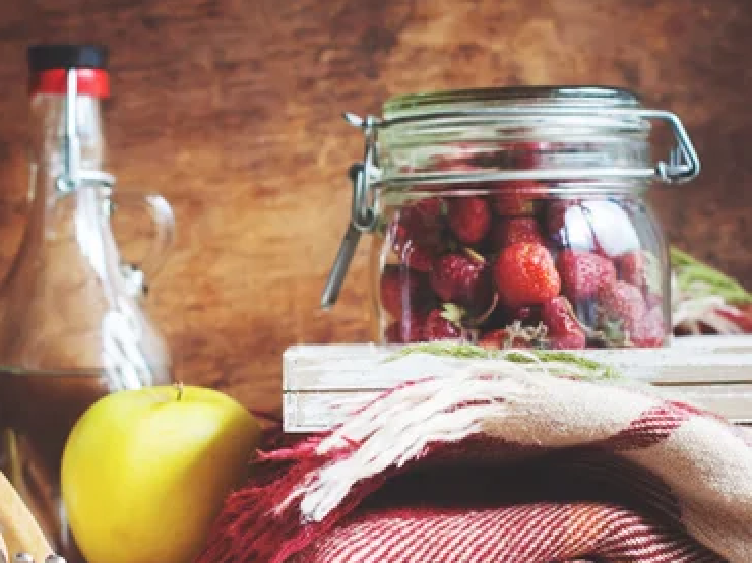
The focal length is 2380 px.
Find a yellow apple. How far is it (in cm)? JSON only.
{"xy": [153, 476], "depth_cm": 90.2}
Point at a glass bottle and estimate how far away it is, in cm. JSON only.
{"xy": [61, 297], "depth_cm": 102.5}
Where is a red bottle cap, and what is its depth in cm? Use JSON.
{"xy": [59, 82], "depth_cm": 101.9}
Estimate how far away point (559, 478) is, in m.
0.817
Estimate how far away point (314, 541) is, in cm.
78.0
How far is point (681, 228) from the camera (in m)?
1.120
